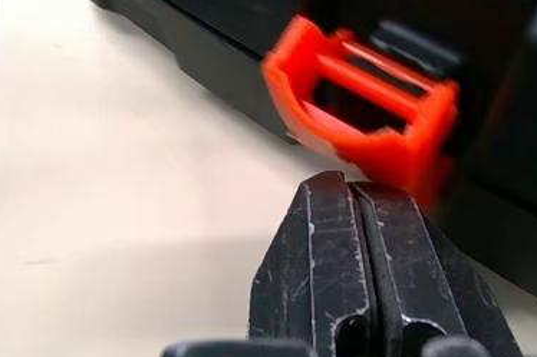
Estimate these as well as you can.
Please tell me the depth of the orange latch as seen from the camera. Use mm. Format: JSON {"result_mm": 84}
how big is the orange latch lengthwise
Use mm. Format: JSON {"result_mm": 32}
